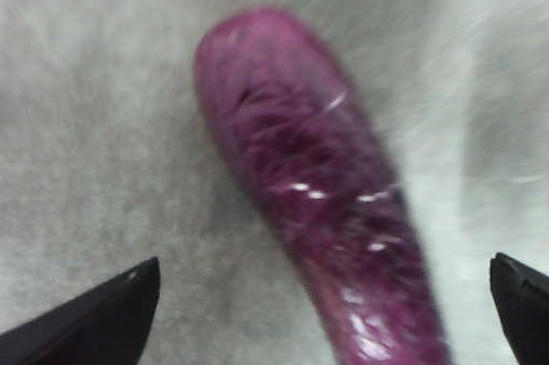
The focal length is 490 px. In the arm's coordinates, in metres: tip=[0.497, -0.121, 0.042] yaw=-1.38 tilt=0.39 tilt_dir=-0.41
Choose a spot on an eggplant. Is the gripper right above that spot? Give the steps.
Eggplant: pixel (286, 118)
Where the gripper would land: (326, 271)
Offset right in the picture ≈ -0.012 m
Offset up in the picture ≈ 0.041 m
Picture right, in the arm's axes = (cos(yaw), sin(yaw)) = (cos(-1.38), sin(-1.38)) = (0.190, -0.982)
Picture up, in the arm's axes = (-sin(yaw), cos(yaw)) = (0.982, 0.190)
Move = offset right × picture right + offset up × picture up = -0.012 × (0.190, -0.982) + 0.041 × (0.982, 0.190) = (0.038, 0.020) m
New position = tip + move = (0.497, -0.121) + (0.038, 0.020) = (0.535, -0.101) m
Distance to move = √(0.038² + 0.020²) = 0.043 m
Lined up (within 0.02 m)? 0.043 ≥ 0.02, so no
